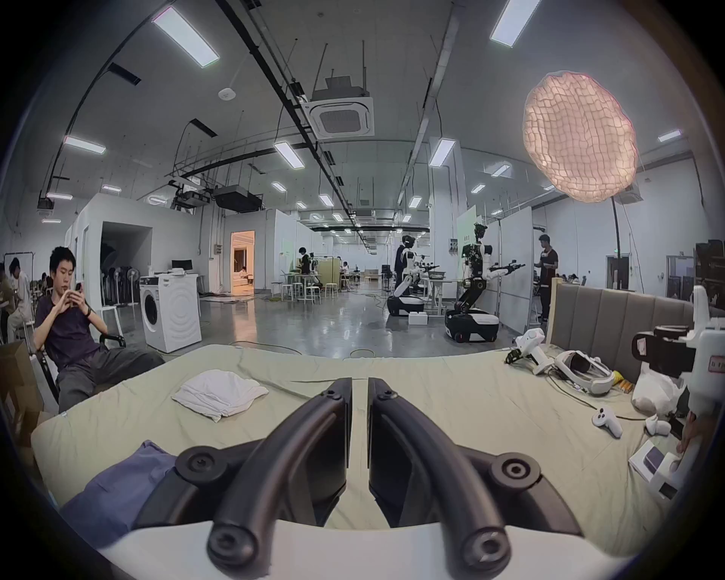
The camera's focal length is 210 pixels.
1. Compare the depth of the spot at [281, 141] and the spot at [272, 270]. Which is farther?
The spot at [272, 270]
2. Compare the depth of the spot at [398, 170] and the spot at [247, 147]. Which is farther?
The spot at [398, 170]
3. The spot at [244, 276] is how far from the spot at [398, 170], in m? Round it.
6.3 m
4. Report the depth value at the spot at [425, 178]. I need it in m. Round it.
6.1 m
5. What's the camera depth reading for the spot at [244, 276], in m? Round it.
6.6 m
